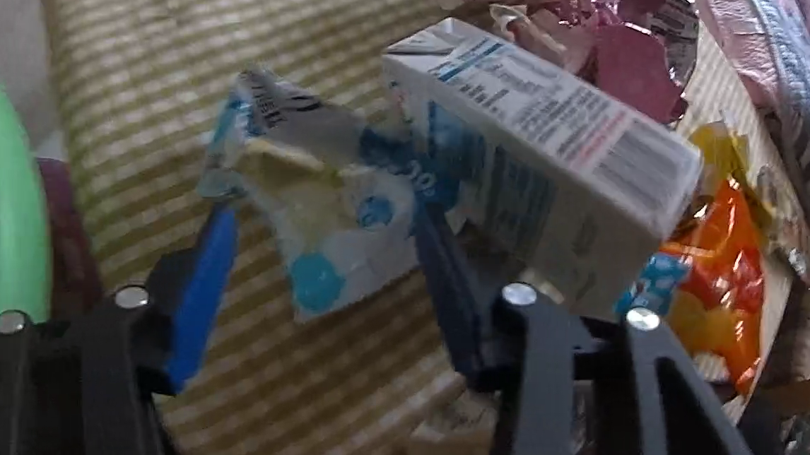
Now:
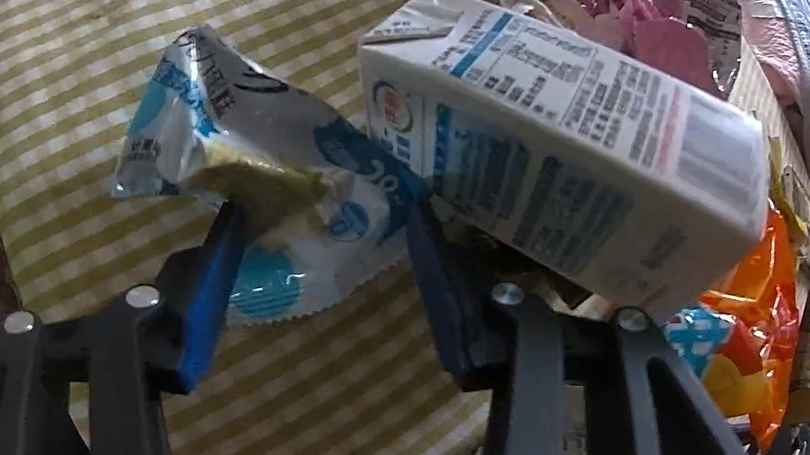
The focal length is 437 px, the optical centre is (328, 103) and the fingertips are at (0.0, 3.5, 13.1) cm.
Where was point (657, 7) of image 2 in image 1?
[622, 18]
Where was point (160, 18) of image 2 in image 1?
[221, 22]
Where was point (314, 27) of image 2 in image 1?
[344, 34]
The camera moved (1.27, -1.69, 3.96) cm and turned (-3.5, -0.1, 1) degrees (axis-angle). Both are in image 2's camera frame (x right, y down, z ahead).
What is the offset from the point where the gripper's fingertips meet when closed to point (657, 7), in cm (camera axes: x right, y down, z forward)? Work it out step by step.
Match in image 1: (622, 18)
Lens distortion: too large to triangulate
Estimated depth ~ 14.5 cm
Right of the camera ~ 14.2 cm
Down from the camera ~ -4.1 cm
From the fingertips = (right, down, depth) - fingertips = (14.2, -4.1, 14.5) - (0.0, 3.5, 13.1) = (14.2, -7.6, 1.4) cm
Between the fingers? no
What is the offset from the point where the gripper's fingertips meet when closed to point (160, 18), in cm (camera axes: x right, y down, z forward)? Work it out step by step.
Match in image 1: (221, 22)
Lens distortion: too large to triangulate
Estimated depth ~ 15.4 cm
Right of the camera ~ -6.3 cm
Down from the camera ~ -3.2 cm
From the fingertips = (right, down, depth) - fingertips = (-6.3, -3.2, 15.4) - (0.0, 3.5, 13.1) = (-6.3, -6.7, 2.3) cm
Between the fingers? no
